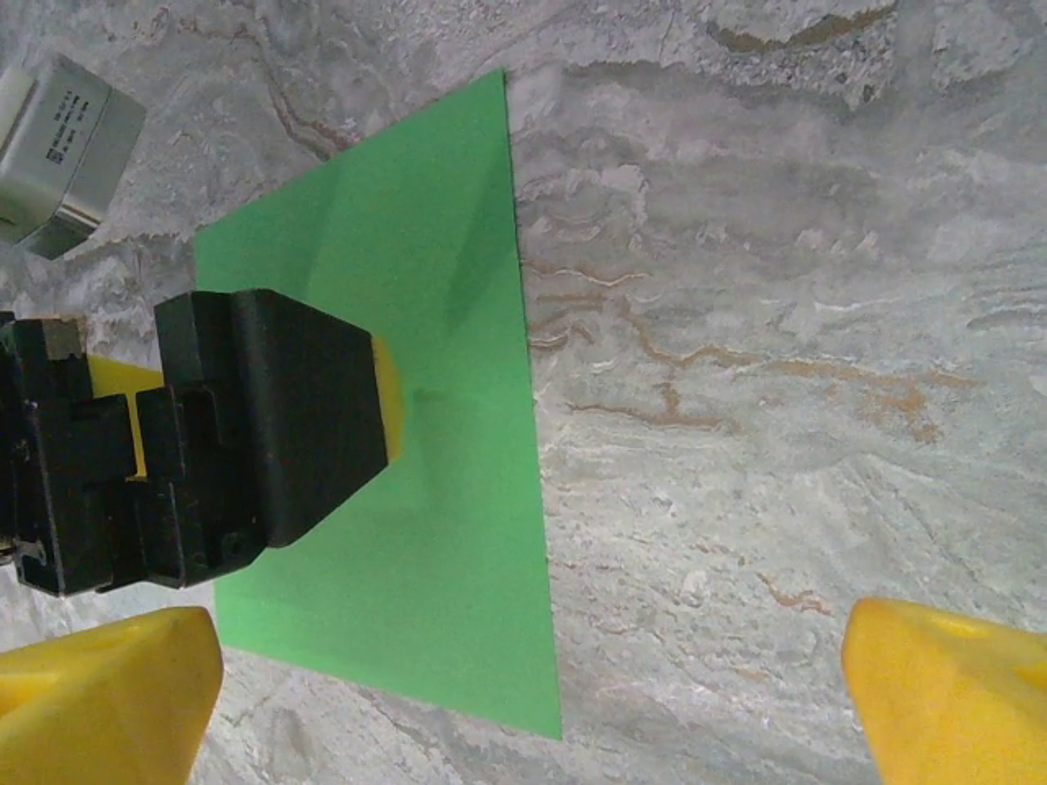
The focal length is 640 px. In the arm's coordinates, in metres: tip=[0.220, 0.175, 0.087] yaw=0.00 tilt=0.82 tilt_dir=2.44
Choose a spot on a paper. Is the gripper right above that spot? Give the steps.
Paper: pixel (413, 596)
Spot straight below the gripper: (728, 551)
Offset right in the image ≈ -0.110 m
Offset up in the image ≈ -0.027 m
Image right, in the arm's axes = (cos(yaw), sin(yaw)) = (cos(0.00), sin(0.00)) = (1.000, 0.000)
Image up, in the arm's axes = (-sin(yaw), cos(yaw)) = (0.000, 1.000)
Move = offset right × image right + offset up × image up = -0.110 × (1.000, 0.000) + (-0.027) × (0.000, 1.000) = (-0.110, -0.027) m
Target = tip + move = (0.220, 0.175) + (-0.110, -0.027) = (0.110, 0.148) m
Distance to move = √((-0.110)² + (-0.027)²) = 0.113 m
Lined up (within 0.02 m)? 0.113 ≥ 0.02, so no
